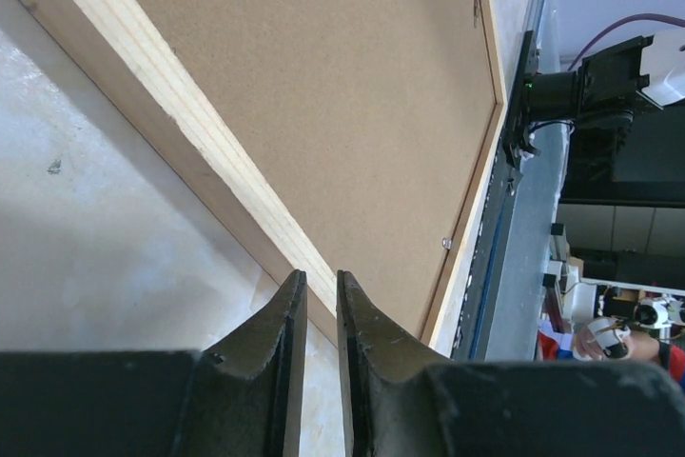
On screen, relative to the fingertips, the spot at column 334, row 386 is lower.
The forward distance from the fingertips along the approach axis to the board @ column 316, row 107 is 3.3 in.
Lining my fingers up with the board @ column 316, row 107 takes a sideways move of 0.1 in to the left.
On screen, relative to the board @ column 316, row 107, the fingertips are lower.
